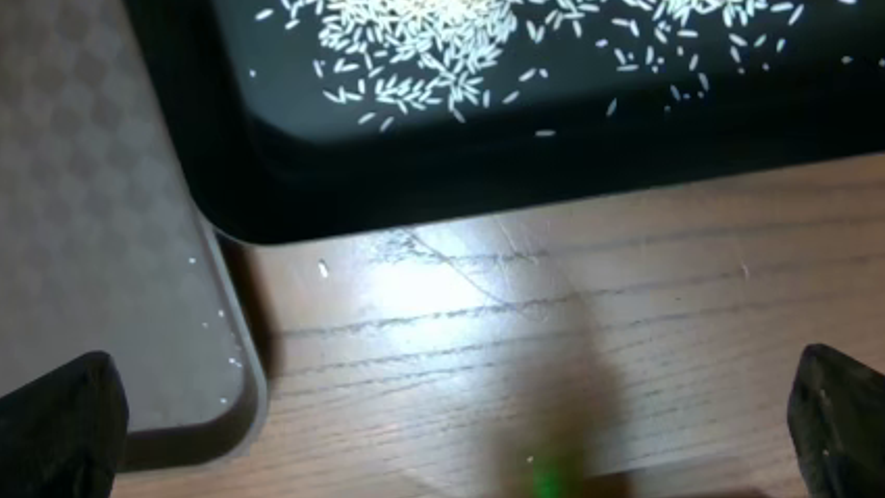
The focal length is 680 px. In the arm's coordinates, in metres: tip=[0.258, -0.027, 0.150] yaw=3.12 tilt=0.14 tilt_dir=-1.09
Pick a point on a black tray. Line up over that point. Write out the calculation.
Black tray: pixel (298, 176)
Where the gripper would land: (475, 122)
Offset right in the picture ≈ -0.068 m
Offset up in the picture ≈ -0.022 m
Picture right, in the arm's axes = (cos(yaw), sin(yaw)) = (cos(3.12), sin(3.12)) = (-1.000, 0.022)
Picture up, in the arm's axes = (-sin(yaw), cos(yaw)) = (-0.022, -1.000)
Move = offset right × picture right + offset up × picture up = -0.068 × (-1.000, 0.022) + (-0.022) × (-0.022, -1.000) = (0.068, 0.021) m
Goal = tip + move = (0.258, -0.027) + (0.068, 0.021) = (0.326, -0.006) m
Distance to move = √(0.068² + 0.021²) = 0.071 m
Lined up already (within 0.02 m)? 0.071 ≥ 0.02, so no
